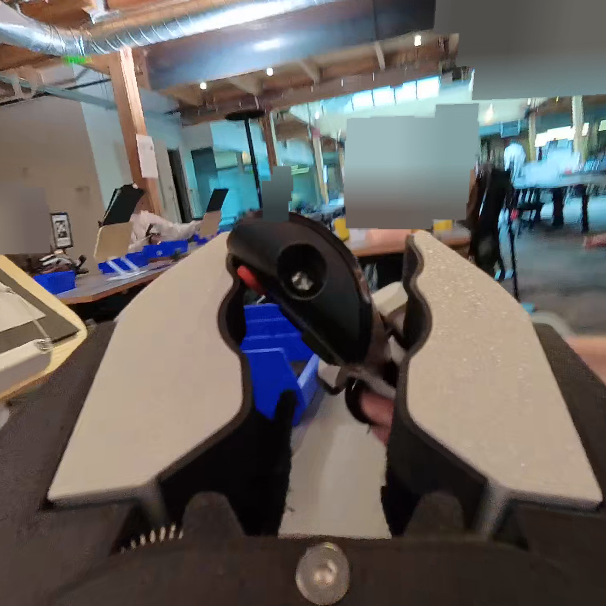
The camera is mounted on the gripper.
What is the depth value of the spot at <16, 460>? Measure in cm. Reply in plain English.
The spot at <16, 460> sits about 6.9 cm away.
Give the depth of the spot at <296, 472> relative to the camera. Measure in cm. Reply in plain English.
The spot at <296, 472> sits about 44.3 cm away.
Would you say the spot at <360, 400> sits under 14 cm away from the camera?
No.
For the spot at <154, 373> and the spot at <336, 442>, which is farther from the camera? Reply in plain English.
the spot at <336, 442>
